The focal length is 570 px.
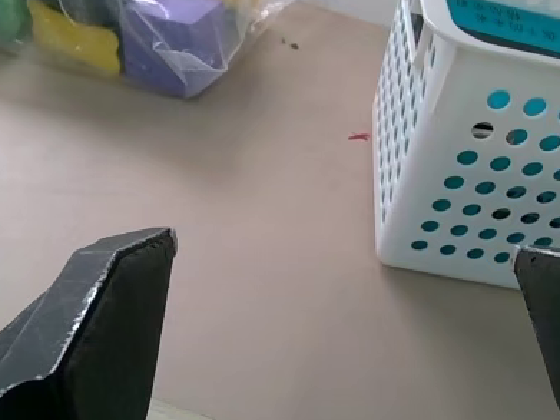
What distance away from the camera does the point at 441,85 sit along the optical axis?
20.8cm

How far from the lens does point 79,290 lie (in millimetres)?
70

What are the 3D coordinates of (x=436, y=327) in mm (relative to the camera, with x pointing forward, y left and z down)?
(270, -75, 57)

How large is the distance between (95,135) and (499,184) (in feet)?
0.75

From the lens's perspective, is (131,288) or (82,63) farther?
(82,63)

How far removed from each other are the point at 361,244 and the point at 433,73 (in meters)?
0.12

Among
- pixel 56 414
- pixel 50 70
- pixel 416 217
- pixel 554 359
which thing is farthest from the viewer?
pixel 50 70

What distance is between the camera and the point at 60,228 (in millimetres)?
279

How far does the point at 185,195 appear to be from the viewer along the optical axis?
1.022 ft

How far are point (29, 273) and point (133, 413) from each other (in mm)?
200

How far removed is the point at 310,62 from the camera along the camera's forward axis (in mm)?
464

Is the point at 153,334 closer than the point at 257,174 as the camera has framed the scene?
Yes

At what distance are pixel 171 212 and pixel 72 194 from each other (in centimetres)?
5.1

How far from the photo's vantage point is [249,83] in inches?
16.44

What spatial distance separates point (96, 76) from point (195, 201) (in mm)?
138

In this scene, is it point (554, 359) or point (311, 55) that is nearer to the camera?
point (554, 359)

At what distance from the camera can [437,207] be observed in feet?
0.83

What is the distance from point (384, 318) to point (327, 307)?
0.03 metres

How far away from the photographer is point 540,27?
14.58 inches

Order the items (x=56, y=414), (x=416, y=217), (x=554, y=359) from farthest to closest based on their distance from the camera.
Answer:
(x=416, y=217), (x=554, y=359), (x=56, y=414)

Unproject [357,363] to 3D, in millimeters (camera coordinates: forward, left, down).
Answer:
(246, -34, 67)

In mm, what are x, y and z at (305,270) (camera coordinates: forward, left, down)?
(285, -13, 30)

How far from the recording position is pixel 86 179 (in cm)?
30.9
